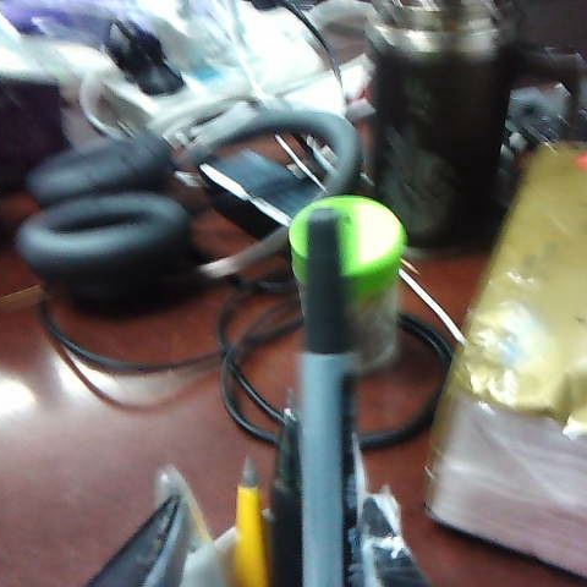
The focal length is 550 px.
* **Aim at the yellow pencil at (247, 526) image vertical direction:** down
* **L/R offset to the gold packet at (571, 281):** 0.094 meters to the right
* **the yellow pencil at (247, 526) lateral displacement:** 0.006 meters to the left
